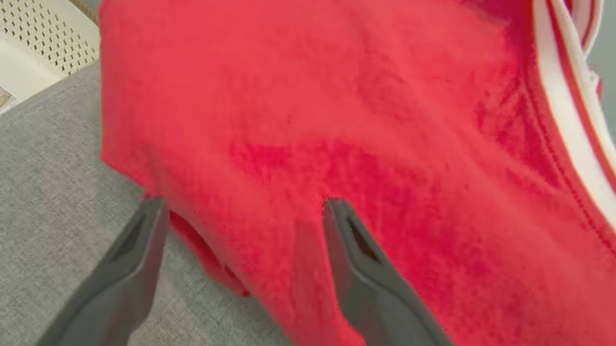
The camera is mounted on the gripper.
viewer distance to the surface at <68, 124>: 174 mm
the surface at <257, 140> distance from lens: 130 mm
foreground pick, the surface at <503, 6> vs the surface at <58, 211>: the surface at <58, 211>
farther target (the surface at <482, 210>, the surface at <56, 183>): the surface at <56, 183>
